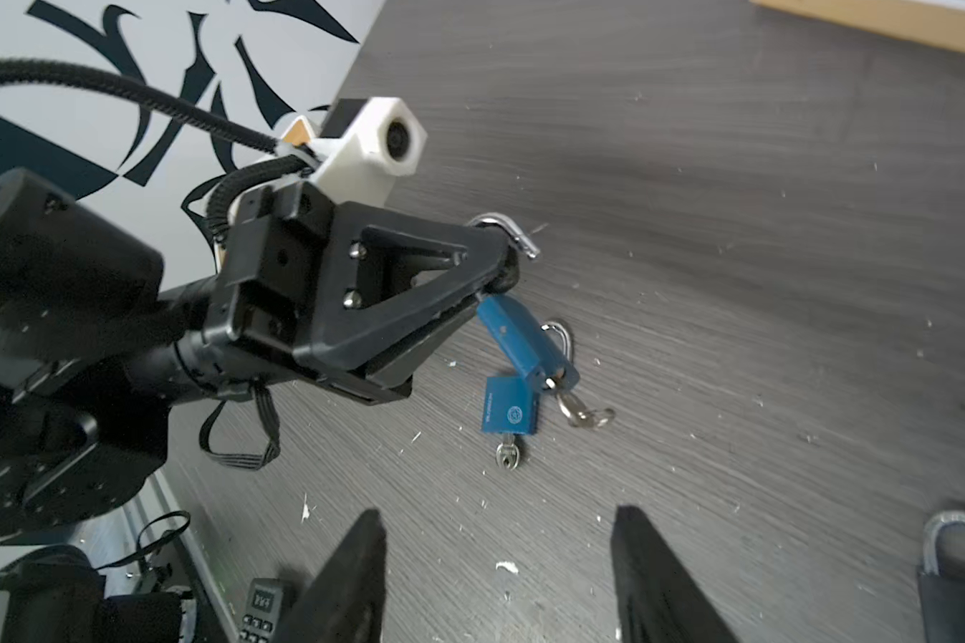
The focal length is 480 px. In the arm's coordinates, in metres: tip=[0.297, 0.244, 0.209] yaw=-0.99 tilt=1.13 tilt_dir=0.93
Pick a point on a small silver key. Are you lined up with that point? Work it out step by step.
Small silver key: at (506, 450)
Spot straight below the gripper: (733, 551)
Gap right in the picture ≈ -0.123 m
Gap up in the picture ≈ 0.055 m
Picture right, in the arm's axes = (cos(yaw), sin(yaw)) = (cos(-0.99), sin(-0.99)) = (0.549, -0.836)
Picture up, in the arm's axes = (-sin(yaw), cos(yaw)) = (0.836, 0.549)
Move = gap right × picture right + gap up × picture up = -0.123 × (0.549, -0.836) + 0.055 × (0.836, 0.549) = (-0.022, 0.133) m
Goal = tip + move = (0.297, 0.244) + (-0.022, 0.133) = (0.275, 0.377) m
Distance to move = √((-0.022)² + 0.133²) = 0.135 m
Lined up (within 0.02 m)? 0.135 ≥ 0.02, so no
